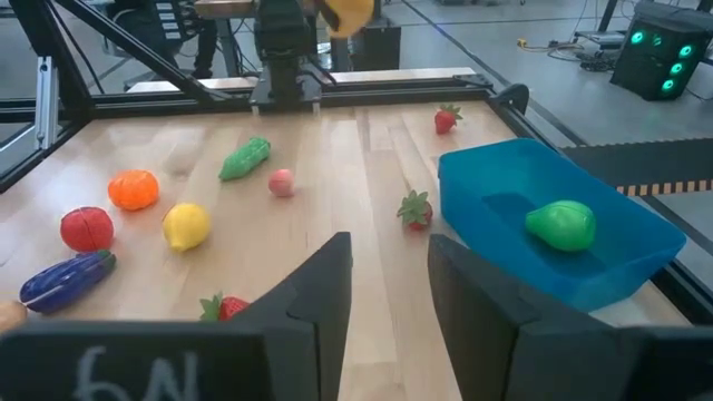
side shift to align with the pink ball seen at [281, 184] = left by 0.099 meters
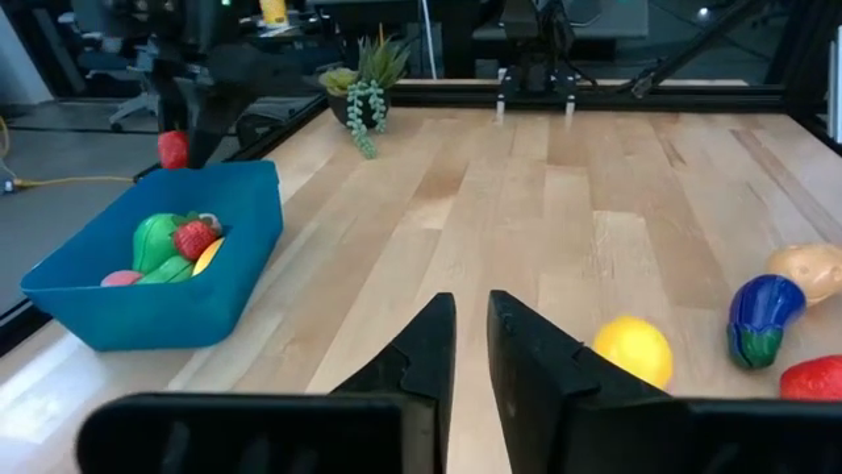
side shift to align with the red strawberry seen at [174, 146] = left by 0.216 meters
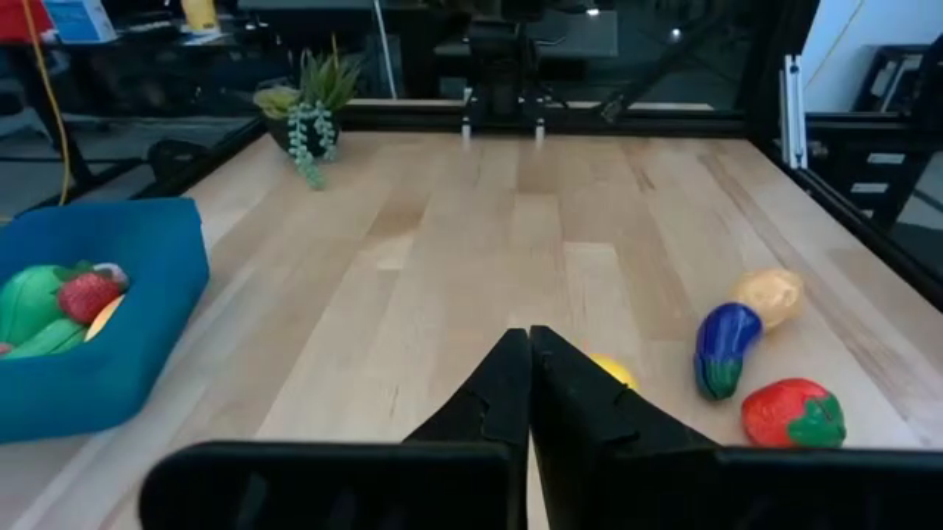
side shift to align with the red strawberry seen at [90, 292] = left by 0.266 meters
